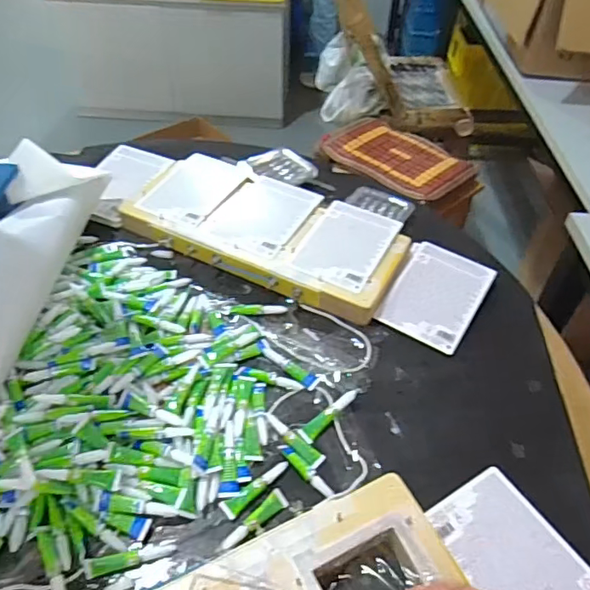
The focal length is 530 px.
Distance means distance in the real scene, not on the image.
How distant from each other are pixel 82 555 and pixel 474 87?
2.338m

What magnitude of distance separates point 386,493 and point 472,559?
0.108 m

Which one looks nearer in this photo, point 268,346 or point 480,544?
point 480,544

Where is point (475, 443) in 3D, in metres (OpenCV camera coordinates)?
(0.206, 0.170, 0.610)

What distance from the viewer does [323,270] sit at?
73.8 centimetres

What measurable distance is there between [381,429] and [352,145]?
2.909 feet

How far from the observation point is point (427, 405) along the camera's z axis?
25.43 inches

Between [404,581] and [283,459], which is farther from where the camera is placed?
[283,459]

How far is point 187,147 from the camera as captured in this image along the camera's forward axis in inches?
97.96

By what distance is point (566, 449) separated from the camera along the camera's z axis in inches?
24.10

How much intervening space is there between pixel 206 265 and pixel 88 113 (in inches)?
83.57

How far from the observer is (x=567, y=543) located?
53.4cm

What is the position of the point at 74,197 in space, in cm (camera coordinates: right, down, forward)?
(-31.3, -13.8, 75.6)

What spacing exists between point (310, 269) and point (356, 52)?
101.9 cm

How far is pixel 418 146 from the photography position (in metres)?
1.341

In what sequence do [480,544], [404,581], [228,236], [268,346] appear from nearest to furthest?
1. [404,581]
2. [480,544]
3. [268,346]
4. [228,236]

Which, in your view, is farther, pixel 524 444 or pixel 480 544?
pixel 524 444

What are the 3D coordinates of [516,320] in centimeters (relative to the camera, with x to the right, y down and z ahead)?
(30.4, 3.6, 73.2)

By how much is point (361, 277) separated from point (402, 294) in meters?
0.066

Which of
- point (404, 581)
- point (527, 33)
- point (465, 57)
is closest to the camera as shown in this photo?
point (404, 581)

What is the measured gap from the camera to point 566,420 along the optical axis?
63.7 cm

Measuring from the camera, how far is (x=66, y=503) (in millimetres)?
526

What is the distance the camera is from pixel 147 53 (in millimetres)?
2389
